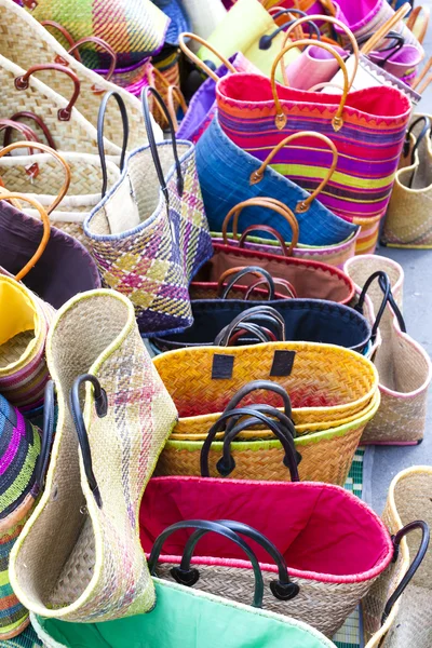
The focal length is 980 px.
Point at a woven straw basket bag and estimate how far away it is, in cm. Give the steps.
Location: (94, 468)
Opposite edges: (78, 620), (113, 293)
Size in the image = √((113 - 78)² + (620 - 293)²) = 329 px
True size ≈ 44.8 cm
Depth = focal length × true size / size in the image = 980 × 44.8 / 329 = 133.4 cm
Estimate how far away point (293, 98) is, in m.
2.117
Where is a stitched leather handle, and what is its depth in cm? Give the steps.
Location: (81, 424)
Opposite edges: (84, 374), (99, 508)
Size in the image = √((99 - 84)² + (508 - 374)²) = 135 px
True size ≈ 16.9 cm
Depth = focal length × true size / size in the image = 980 × 16.9 / 135 = 122.7 cm
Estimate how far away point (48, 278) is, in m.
1.751
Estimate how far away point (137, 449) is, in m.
1.401
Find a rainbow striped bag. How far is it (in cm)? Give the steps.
Location: (329, 117)
Opposite edges: (217, 84), (394, 173)
Size in the image = √((394 - 217)² + (173 - 84)²) = 198 px
True size ≈ 42.4 cm
Depth = focal length × true size / size in the image = 980 × 42.4 / 198 = 209.9 cm
